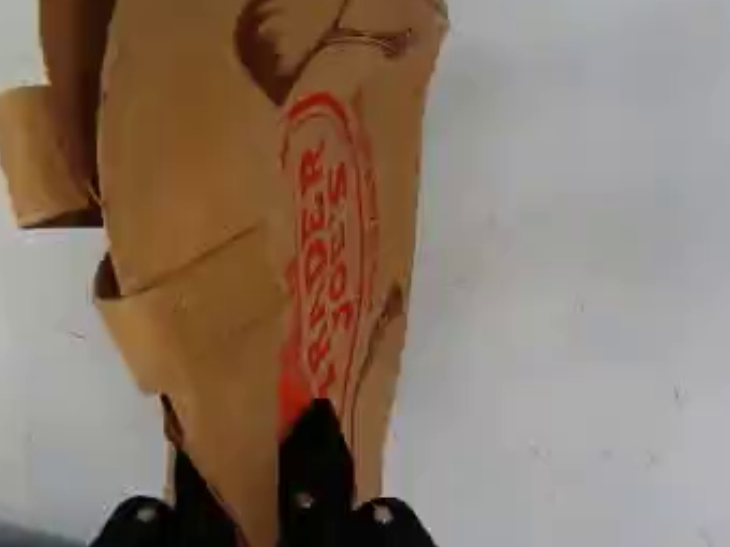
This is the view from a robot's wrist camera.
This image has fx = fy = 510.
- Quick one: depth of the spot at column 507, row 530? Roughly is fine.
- 582 millimetres
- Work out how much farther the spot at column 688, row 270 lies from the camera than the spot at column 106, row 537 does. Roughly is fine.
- 406 millimetres
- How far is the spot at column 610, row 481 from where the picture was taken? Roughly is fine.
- 581 millimetres
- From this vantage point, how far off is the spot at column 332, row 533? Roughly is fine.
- 121 millimetres
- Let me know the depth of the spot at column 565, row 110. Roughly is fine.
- 445 millimetres
